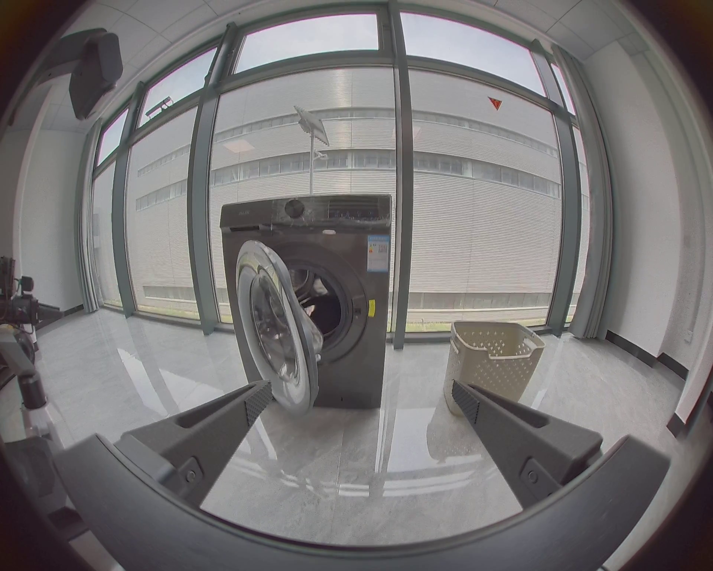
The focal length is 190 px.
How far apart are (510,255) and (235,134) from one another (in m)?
2.227

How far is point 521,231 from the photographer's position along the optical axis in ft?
3.692

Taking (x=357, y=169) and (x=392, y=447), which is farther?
(x=357, y=169)

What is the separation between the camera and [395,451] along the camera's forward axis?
54.6 cm

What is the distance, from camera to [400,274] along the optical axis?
1124mm

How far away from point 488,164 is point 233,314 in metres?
1.686

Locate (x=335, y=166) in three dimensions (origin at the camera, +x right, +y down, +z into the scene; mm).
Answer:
(-142, -762, 1118)

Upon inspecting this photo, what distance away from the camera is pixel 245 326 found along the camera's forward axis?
0.625 metres

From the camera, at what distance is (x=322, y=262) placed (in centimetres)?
60.2

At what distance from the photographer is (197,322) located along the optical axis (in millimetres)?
1385

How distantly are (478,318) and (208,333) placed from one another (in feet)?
6.932

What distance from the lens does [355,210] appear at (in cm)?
55.1

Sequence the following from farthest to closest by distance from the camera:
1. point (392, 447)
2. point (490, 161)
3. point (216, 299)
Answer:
1. point (216, 299)
2. point (490, 161)
3. point (392, 447)

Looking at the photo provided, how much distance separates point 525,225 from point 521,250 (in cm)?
18.7

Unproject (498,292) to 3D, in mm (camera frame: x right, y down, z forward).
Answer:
(1054, 52, 1250)

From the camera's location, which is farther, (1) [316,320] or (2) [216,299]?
(2) [216,299]

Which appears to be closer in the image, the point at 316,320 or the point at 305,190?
the point at 316,320

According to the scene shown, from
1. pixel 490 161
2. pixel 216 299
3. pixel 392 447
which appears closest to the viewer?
pixel 392 447

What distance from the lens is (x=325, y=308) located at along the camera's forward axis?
0.657m

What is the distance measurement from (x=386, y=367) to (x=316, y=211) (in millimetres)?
895

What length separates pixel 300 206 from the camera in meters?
0.553

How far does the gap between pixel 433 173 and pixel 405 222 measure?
400 millimetres

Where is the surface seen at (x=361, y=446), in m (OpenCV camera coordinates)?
(0.017, 0.581, 0.571)
